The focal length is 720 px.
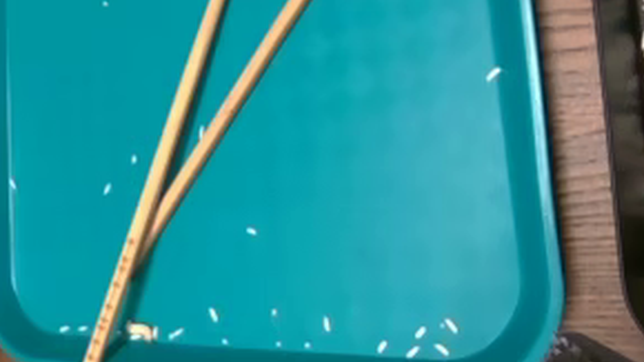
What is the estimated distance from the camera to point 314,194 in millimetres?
311

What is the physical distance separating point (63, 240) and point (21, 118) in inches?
2.98

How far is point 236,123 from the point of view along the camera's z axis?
0.327 metres

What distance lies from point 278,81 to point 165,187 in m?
0.078

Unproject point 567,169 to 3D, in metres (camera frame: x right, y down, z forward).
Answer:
(0.084, -0.005, 0.272)

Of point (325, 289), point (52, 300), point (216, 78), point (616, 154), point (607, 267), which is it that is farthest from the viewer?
point (52, 300)

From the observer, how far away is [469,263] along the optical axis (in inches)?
11.23

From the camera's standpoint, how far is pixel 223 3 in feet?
1.076

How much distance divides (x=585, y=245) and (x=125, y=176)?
0.206 m

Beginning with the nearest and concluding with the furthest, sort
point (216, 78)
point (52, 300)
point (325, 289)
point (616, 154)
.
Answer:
point (616, 154) < point (325, 289) < point (216, 78) < point (52, 300)

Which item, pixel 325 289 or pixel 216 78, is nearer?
pixel 325 289

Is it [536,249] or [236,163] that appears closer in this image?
[536,249]

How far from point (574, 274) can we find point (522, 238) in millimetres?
20

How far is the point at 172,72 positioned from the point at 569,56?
0.570 ft

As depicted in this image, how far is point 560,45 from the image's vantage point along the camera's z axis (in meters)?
0.272

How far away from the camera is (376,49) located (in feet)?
0.981

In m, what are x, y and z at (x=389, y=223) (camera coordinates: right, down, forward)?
(0.025, 0.016, 0.298)

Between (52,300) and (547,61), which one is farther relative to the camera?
(52,300)

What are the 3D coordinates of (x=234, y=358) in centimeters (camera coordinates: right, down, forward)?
(-3.9, 7.7, 32.3)

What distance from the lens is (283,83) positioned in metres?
0.317

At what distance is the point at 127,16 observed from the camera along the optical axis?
0.353 m

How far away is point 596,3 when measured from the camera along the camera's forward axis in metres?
0.247

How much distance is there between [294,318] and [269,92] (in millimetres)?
98
